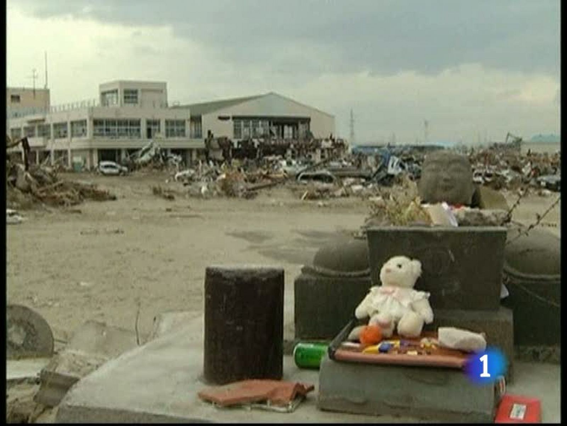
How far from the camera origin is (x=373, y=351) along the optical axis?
5.14m

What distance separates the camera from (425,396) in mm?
4918

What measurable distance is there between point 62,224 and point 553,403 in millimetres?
19445

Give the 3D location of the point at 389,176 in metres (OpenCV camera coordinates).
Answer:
(5.50, -1.89, 44.25)

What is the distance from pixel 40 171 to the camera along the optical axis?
31547mm

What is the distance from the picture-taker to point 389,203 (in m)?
7.05

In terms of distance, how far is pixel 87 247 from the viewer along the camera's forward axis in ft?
59.0

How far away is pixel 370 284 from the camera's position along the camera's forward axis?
6.46 meters

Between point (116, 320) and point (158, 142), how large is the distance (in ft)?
210

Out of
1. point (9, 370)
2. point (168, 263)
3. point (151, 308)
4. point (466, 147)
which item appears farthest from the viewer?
point (466, 147)

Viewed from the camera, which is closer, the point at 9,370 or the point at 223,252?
the point at 9,370

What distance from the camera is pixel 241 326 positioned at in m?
5.59

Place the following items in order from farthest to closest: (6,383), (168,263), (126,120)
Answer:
(126,120)
(168,263)
(6,383)

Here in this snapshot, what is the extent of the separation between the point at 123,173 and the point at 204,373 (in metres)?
56.1

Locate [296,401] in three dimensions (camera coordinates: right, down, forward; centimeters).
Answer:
(8, 114, 517)

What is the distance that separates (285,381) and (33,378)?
218cm

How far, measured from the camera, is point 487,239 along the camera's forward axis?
580cm

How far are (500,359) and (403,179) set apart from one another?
4353mm

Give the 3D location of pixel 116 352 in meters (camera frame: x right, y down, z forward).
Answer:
(-1.42, 1.18, 7.21)

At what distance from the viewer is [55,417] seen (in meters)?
5.25

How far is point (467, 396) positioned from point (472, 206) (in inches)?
116

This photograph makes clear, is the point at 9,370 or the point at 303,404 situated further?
the point at 9,370

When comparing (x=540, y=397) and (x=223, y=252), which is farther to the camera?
(x=223, y=252)
